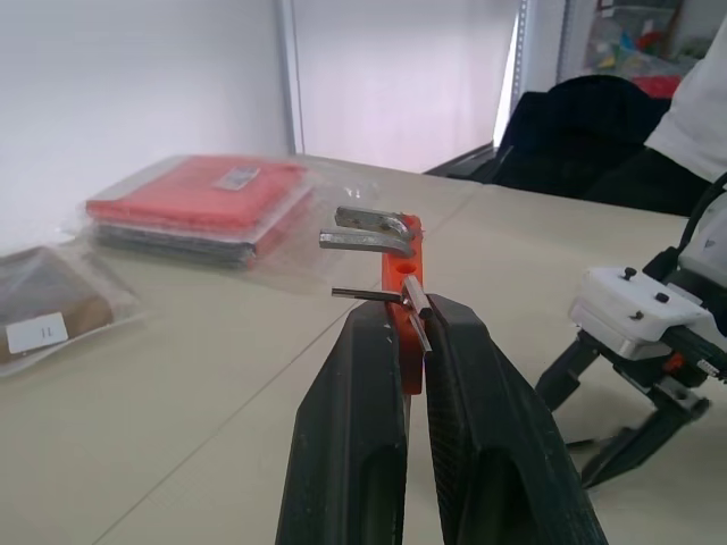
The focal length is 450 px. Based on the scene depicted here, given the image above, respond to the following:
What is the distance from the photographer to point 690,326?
0.665ft

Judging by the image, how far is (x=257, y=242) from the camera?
1.505 feet

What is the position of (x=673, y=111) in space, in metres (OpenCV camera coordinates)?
(0.475, -0.256, 0.686)

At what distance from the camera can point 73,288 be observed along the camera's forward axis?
15.94 inches

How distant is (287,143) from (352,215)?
105.7cm

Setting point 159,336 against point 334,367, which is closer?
point 334,367

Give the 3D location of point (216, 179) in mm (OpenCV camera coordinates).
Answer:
(-176, -117, 538)

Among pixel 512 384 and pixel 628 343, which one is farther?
pixel 628 343

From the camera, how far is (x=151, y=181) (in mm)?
548

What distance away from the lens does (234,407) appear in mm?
311

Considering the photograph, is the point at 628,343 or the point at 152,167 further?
the point at 152,167

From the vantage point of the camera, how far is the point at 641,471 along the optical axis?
0.259m

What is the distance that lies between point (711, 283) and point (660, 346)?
0.054 m

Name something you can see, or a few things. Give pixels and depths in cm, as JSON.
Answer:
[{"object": "hex key holder", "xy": [403, 267], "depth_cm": 9.8}]

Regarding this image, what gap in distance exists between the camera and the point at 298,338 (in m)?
0.377

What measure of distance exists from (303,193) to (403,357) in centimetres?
48.9

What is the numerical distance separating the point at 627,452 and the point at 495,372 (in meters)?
0.222

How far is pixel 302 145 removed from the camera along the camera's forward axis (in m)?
1.124
